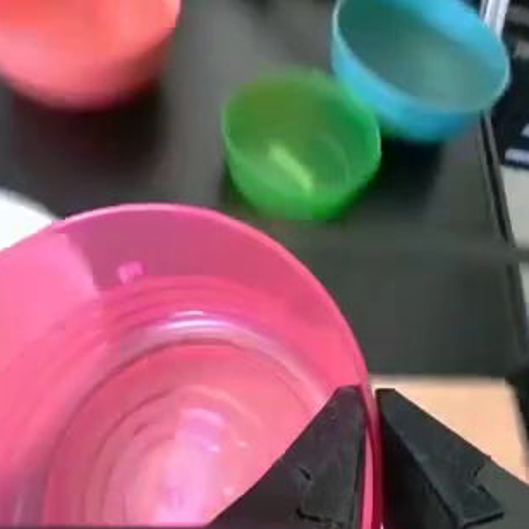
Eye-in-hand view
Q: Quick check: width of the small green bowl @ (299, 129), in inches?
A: 5 inches
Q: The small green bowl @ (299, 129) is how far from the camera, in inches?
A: 18 inches
